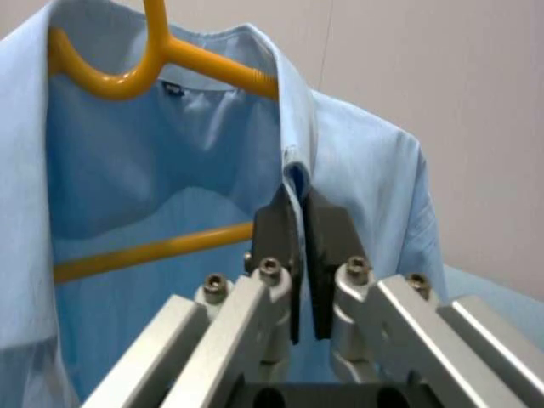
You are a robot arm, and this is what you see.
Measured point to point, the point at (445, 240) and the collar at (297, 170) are 0.478 meters apart.
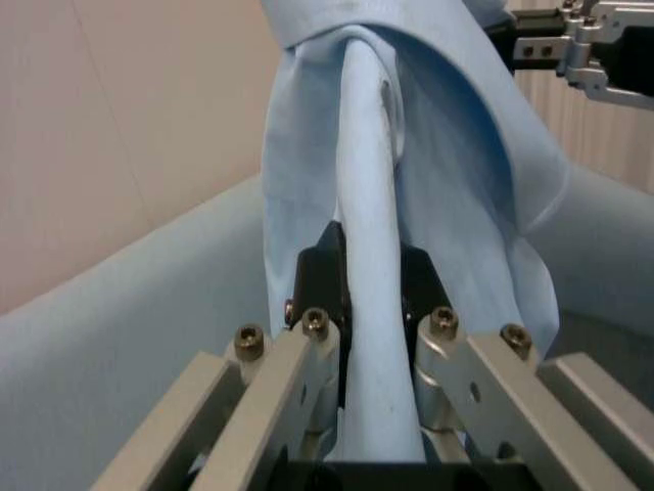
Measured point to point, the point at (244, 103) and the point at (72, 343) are 0.383 meters apart.
